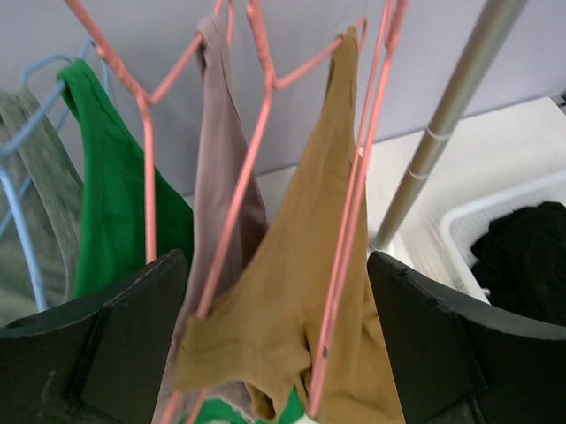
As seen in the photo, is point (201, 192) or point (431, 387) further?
point (201, 192)

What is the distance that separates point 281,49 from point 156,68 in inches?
5.92

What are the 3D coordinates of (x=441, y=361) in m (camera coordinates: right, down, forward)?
(0.039, 0.037, 0.085)

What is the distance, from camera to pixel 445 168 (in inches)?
25.30

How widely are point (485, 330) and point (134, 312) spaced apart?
0.089 meters

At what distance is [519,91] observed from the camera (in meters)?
0.674

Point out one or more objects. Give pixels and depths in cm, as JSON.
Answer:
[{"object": "green garment", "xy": [116, 195], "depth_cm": 26.3}, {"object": "mauve garment", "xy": [221, 177], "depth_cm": 26.8}]

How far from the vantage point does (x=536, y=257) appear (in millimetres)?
472

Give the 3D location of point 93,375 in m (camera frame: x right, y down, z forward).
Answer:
(-0.043, 0.036, 0.077)

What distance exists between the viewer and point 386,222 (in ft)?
1.480

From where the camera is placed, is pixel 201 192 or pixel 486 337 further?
pixel 201 192

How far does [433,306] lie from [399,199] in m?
0.314

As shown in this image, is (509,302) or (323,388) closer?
(323,388)

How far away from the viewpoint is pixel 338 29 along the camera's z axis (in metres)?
0.423

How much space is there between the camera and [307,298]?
1.409 feet

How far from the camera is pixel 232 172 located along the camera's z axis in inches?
11.74

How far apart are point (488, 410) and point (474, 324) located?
0.017 metres

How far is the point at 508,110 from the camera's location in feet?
2.294
